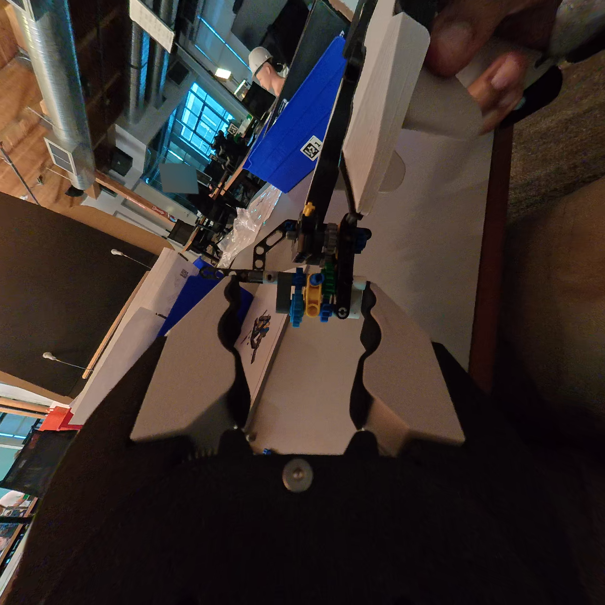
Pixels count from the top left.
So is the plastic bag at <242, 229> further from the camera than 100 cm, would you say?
no
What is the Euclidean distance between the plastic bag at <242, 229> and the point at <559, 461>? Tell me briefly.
~64.4 cm
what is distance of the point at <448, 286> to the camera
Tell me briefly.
About 15.7 cm.
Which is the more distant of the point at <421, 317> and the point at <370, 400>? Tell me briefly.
The point at <421, 317> is further.
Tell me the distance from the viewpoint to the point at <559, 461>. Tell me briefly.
The point at <559, 461> sits about 14.0 cm away.
